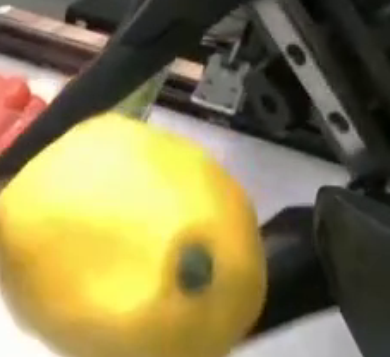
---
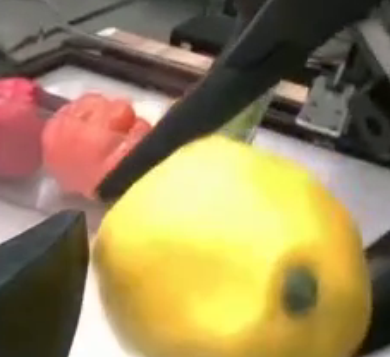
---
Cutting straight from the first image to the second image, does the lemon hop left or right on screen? Right
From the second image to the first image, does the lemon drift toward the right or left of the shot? Left
